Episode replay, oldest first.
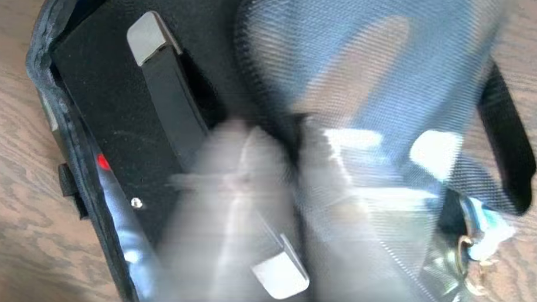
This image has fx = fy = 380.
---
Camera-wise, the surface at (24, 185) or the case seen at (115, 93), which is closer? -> case seen at (115, 93)
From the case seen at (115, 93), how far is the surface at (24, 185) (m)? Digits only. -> 0.361
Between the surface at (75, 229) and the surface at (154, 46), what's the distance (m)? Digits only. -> 0.359
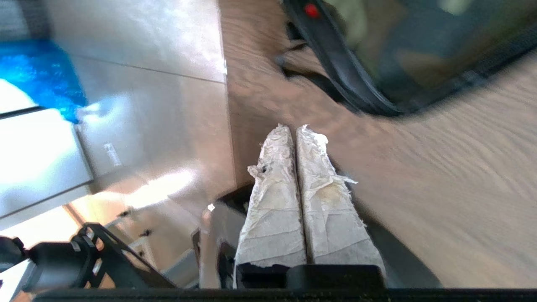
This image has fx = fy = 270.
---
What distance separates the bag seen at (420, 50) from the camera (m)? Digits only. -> 0.277
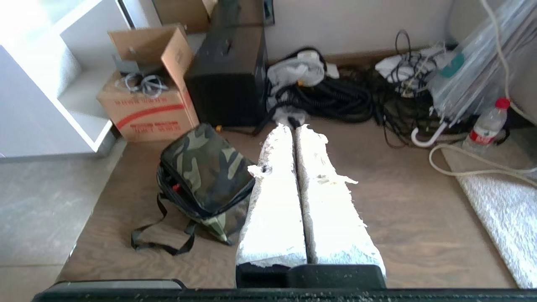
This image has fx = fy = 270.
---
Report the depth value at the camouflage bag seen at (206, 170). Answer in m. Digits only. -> 0.751
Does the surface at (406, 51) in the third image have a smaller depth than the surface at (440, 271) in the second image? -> no
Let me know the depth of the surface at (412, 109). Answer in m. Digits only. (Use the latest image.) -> 1.053
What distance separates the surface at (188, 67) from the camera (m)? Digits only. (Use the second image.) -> 0.808
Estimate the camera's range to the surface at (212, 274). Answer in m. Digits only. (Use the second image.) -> 0.581
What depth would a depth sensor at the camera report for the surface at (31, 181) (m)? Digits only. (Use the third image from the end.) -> 0.506
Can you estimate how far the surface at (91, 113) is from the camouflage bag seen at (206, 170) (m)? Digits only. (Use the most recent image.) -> 0.665
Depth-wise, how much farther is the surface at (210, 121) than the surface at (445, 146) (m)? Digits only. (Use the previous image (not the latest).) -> 0.394
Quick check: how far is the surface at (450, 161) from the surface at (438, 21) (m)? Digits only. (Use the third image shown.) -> 0.680
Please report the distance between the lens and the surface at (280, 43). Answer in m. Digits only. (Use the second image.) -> 0.571
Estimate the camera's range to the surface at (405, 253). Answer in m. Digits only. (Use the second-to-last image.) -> 0.534
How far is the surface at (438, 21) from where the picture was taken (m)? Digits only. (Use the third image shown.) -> 1.171
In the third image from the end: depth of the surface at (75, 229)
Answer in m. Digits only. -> 0.487
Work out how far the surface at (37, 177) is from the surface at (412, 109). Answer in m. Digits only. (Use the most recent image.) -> 1.477
